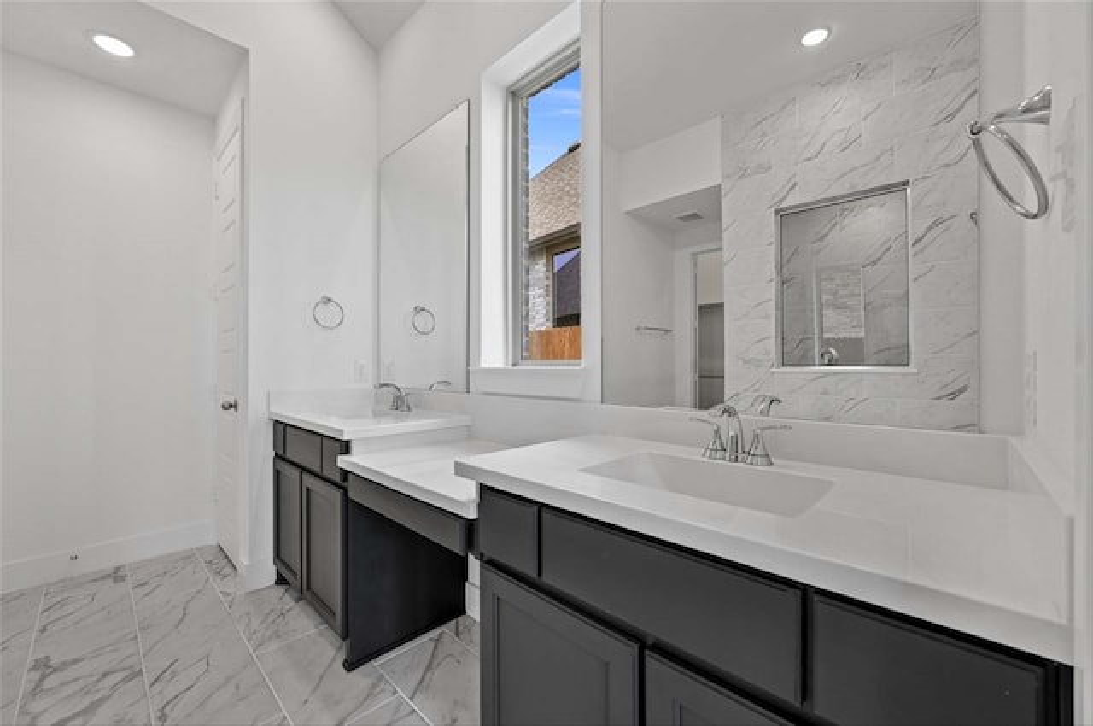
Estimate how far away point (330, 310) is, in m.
2.441
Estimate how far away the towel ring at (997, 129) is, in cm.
63.8
